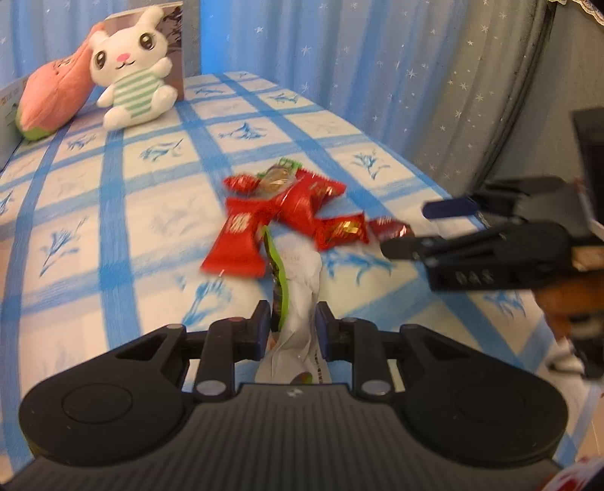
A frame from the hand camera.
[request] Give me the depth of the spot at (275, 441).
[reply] The camera is 4.4 cm from the spot at (275, 441).
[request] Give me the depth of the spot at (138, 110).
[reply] The camera is 32.7 cm from the spot at (138, 110).
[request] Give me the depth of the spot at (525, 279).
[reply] The camera is 10.3 cm from the spot at (525, 279).
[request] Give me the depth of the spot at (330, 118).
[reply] The camera is 41.3 cm from the spot at (330, 118).
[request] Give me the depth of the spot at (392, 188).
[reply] The camera is 30.0 cm from the spot at (392, 188).
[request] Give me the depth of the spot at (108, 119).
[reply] The camera is 30.2 cm from the spot at (108, 119).
